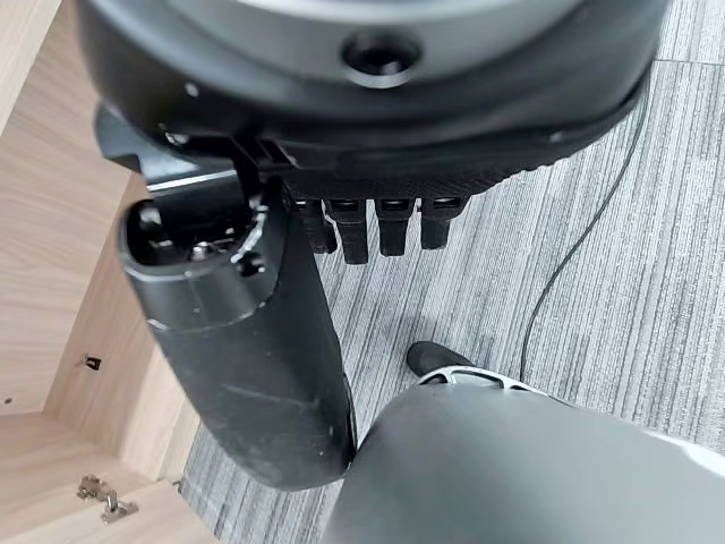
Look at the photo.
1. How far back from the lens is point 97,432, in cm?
Looks like 62.5 cm.
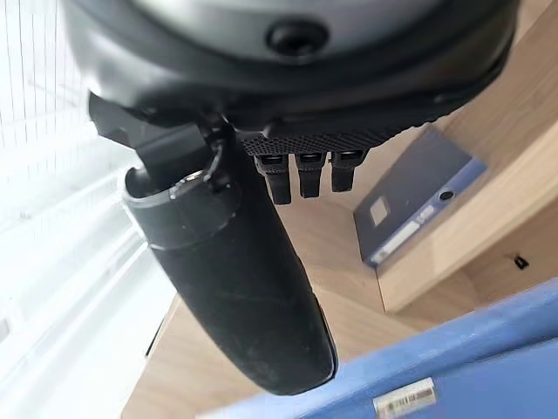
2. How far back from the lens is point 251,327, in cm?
Looks like 7.1 cm.
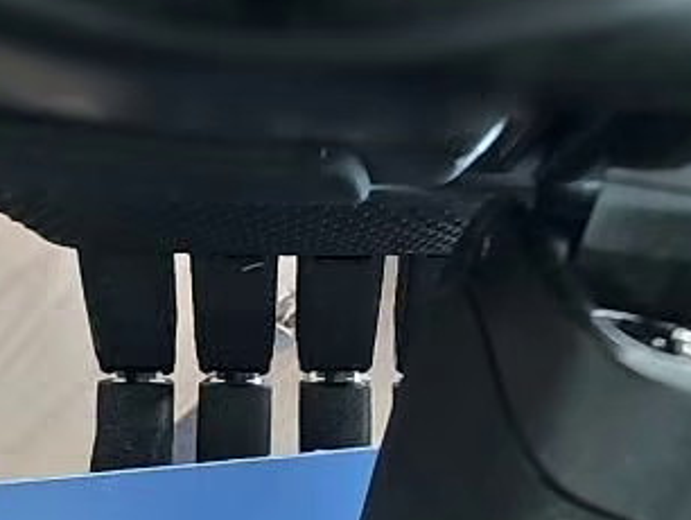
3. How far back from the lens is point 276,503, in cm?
Looks like 11.5 cm.
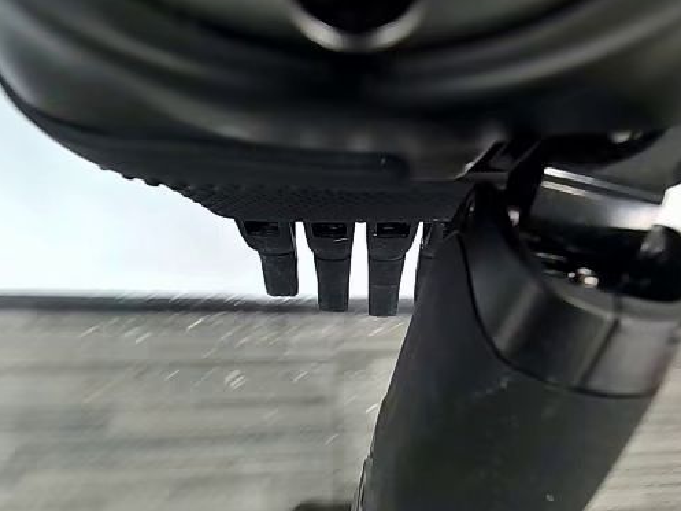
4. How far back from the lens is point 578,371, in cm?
Looks like 5.2 cm.
